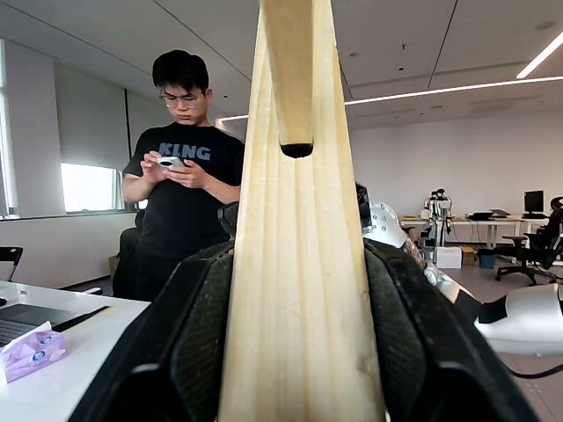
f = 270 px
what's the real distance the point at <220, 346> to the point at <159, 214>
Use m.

~1.128 m

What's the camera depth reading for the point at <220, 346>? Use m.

The camera is 0.069 m from the point at <220, 346>.

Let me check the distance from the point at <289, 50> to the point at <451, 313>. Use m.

Somewhere around 0.070 m.

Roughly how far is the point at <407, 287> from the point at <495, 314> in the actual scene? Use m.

Looks like 0.348 m.

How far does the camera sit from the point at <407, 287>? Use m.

That's 0.061 m.

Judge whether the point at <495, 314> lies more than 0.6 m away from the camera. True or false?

false

